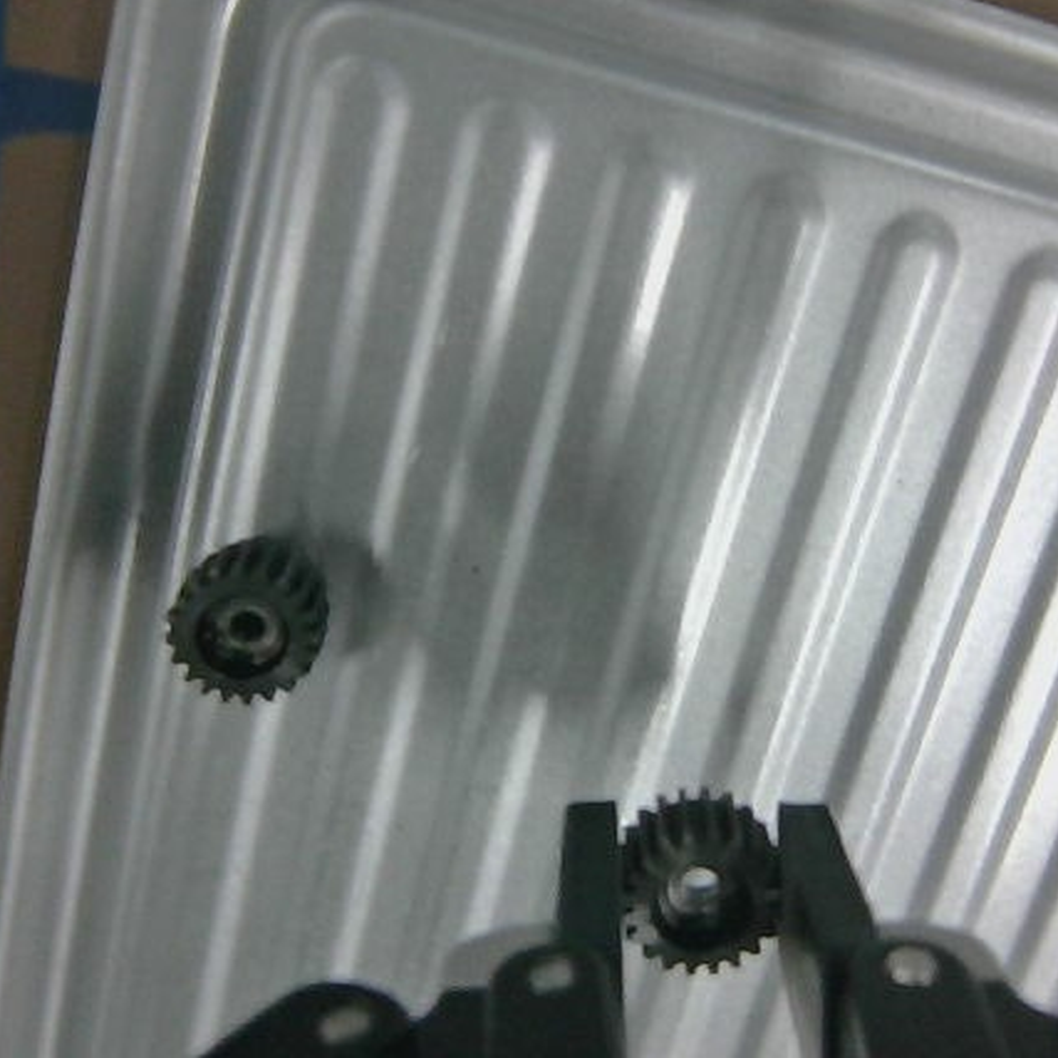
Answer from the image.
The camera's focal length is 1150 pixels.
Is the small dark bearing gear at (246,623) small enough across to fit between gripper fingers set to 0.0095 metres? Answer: No.
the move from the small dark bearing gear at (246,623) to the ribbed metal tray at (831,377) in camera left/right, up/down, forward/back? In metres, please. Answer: right by 0.085; up by 0.036; forward by 0.005
